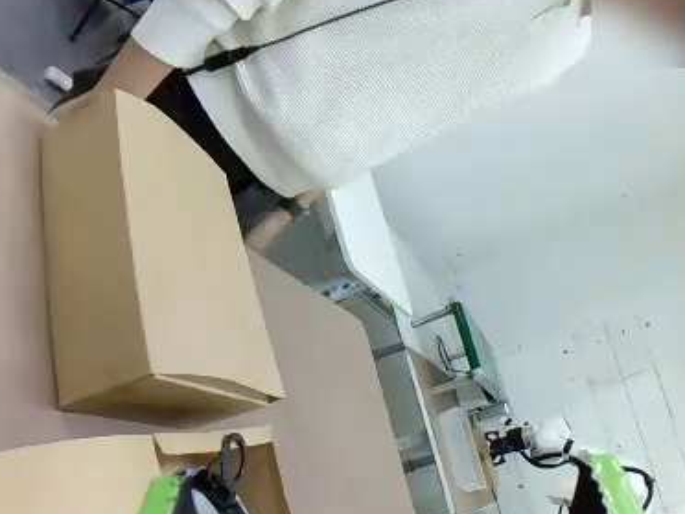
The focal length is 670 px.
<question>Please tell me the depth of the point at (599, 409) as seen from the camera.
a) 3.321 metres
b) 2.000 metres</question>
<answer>a</answer>
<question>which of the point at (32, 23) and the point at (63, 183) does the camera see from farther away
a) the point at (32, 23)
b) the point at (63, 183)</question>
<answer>a</answer>
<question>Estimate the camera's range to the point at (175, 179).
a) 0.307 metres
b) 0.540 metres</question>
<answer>b</answer>
